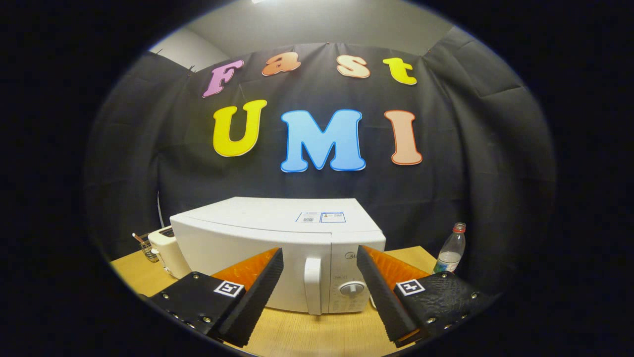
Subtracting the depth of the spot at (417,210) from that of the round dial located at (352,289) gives -41.8 cm.
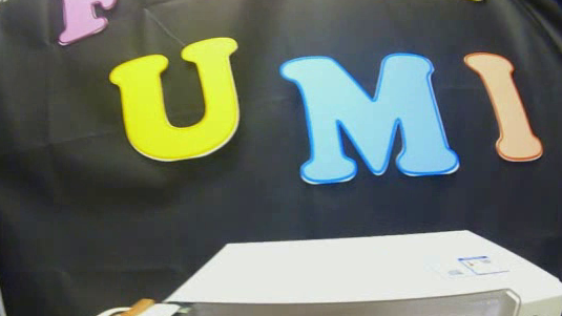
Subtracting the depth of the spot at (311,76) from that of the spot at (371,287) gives -45.8 cm.
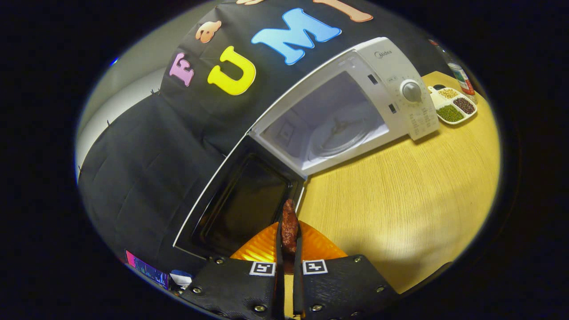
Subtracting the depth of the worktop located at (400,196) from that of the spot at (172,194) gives 48.1 cm.
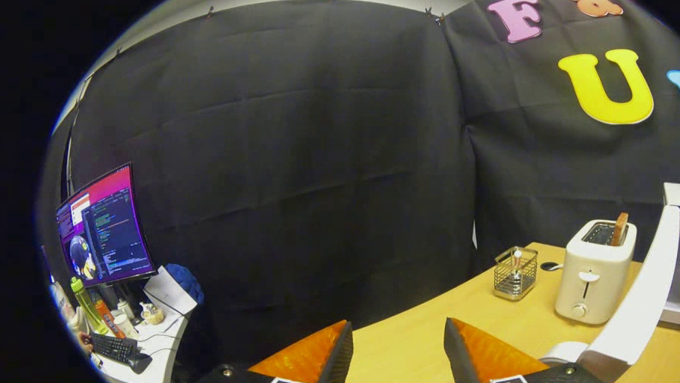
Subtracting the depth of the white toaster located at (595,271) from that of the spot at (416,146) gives 60.4 cm.
